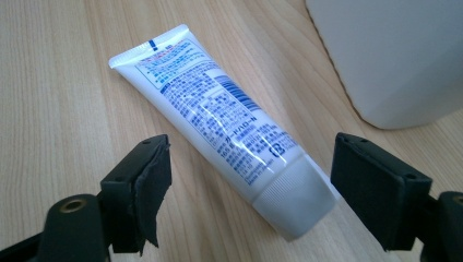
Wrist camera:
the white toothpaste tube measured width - 39 millimetres
